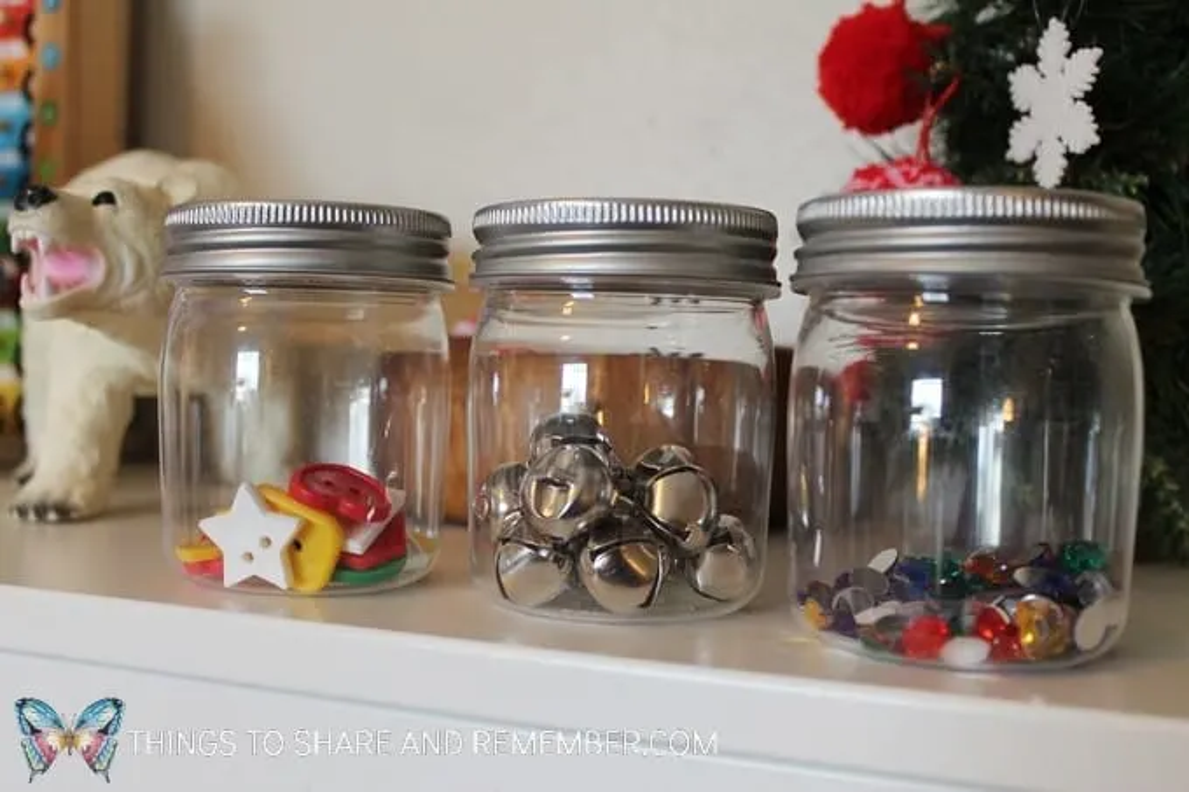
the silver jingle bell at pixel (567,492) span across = 22mm.
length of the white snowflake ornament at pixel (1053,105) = 39mm.
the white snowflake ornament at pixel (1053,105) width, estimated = 20mm.
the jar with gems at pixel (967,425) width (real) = 77mm.
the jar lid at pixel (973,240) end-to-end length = 69mm.
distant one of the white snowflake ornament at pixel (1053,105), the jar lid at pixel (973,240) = The white snowflake ornament.
